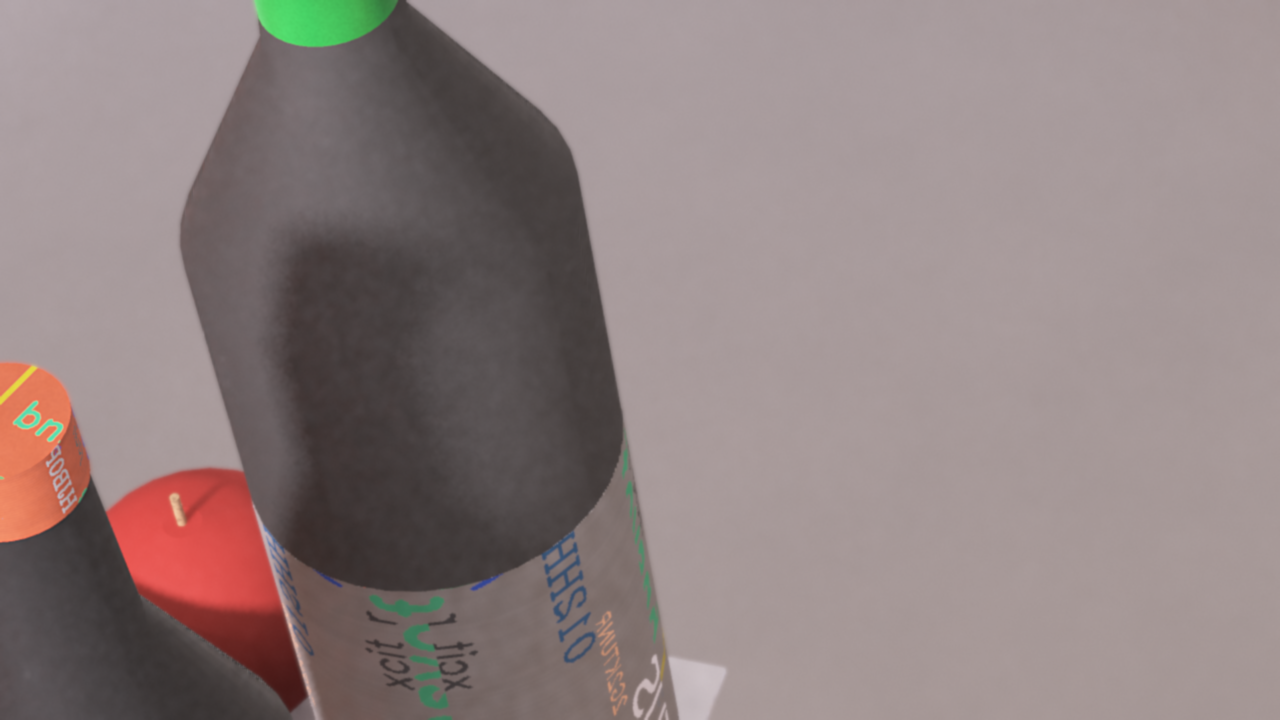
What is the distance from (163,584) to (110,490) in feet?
3.082

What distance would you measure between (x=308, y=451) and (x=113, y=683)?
0.100m

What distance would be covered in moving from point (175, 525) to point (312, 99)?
0.241 m

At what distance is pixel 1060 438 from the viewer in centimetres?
191.6

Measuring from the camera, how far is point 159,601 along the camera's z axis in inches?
40.78

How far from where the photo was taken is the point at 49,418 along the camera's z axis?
753mm

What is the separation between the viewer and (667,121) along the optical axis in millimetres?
2094

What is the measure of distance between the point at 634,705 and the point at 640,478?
96.1cm

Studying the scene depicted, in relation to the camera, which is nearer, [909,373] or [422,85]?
[422,85]

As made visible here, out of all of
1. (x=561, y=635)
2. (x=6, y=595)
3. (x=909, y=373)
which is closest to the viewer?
(x=6, y=595)

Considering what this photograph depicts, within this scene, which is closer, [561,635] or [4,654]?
[4,654]

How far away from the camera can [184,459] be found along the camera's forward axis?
197.4cm

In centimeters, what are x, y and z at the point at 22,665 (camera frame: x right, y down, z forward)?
(-12.0, 5.9, 78.4)

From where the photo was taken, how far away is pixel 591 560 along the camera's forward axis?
0.924 meters

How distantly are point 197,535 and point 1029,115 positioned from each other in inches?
42.63

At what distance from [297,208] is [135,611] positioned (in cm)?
9.8

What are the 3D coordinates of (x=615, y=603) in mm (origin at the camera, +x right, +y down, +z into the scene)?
(-6, 57, 942)

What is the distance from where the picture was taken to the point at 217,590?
1035mm

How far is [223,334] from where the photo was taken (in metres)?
0.865

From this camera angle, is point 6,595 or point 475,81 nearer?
point 6,595

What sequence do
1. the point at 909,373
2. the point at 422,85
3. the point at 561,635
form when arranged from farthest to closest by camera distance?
the point at 909,373, the point at 561,635, the point at 422,85

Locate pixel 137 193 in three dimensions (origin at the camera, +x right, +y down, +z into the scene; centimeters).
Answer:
(-26.2, -8.7, 210.5)

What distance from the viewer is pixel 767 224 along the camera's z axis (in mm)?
2035
